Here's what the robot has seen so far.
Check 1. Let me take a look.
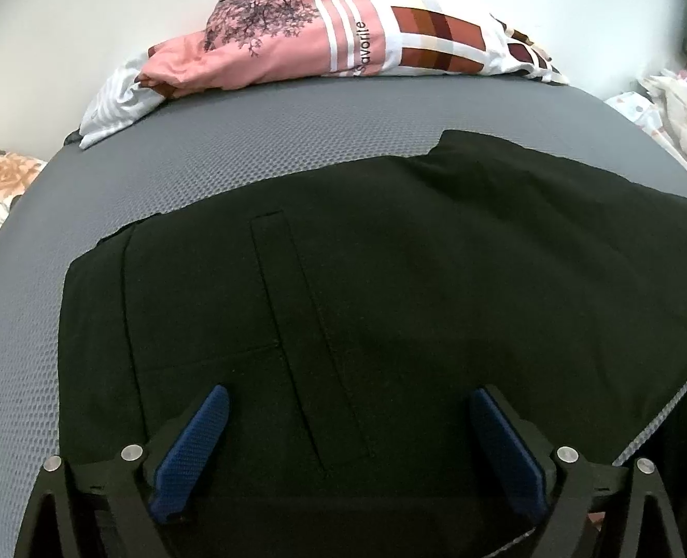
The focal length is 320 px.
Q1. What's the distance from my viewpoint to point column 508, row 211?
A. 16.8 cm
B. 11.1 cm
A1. A. 16.8 cm

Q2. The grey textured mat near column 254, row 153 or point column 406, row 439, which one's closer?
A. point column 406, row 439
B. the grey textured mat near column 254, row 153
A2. A. point column 406, row 439

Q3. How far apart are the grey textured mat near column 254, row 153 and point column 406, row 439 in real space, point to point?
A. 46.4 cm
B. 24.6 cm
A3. B. 24.6 cm

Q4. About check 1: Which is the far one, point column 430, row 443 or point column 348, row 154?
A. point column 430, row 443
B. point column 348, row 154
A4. B. point column 348, row 154

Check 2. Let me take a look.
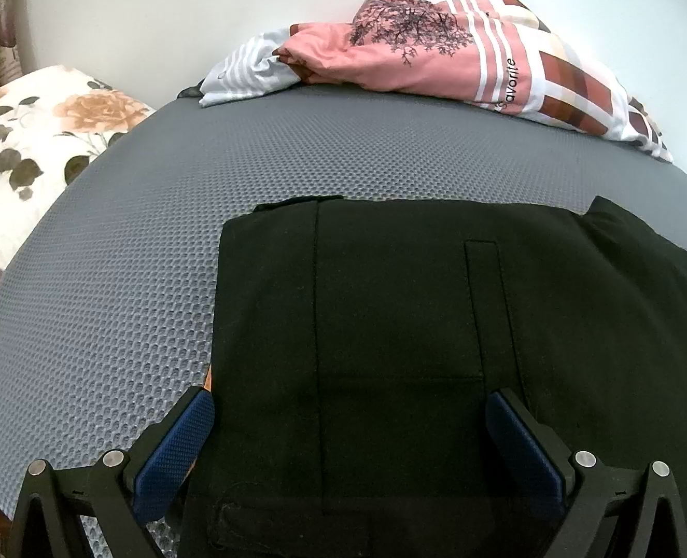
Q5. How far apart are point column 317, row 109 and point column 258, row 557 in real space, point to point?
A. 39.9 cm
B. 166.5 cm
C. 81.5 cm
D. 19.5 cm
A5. A. 39.9 cm

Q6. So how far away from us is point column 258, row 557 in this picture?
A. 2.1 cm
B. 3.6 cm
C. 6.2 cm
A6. C. 6.2 cm

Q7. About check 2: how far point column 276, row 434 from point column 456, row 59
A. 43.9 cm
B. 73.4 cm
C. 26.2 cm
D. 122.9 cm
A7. A. 43.9 cm

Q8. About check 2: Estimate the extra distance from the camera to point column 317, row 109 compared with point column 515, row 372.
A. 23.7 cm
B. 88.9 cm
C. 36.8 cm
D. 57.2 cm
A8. A. 23.7 cm

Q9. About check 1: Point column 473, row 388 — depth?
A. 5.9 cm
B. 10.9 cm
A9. B. 10.9 cm

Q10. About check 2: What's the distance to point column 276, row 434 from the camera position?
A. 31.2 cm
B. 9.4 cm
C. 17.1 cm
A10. B. 9.4 cm

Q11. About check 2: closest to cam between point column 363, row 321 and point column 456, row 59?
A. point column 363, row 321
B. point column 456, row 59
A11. A. point column 363, row 321

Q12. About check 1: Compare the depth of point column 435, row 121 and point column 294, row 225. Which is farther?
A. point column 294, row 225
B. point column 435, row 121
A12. B. point column 435, row 121

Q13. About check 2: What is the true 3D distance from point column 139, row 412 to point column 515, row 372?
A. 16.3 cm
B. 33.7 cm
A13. A. 16.3 cm

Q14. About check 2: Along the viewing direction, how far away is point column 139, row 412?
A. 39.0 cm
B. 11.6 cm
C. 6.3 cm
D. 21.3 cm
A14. B. 11.6 cm

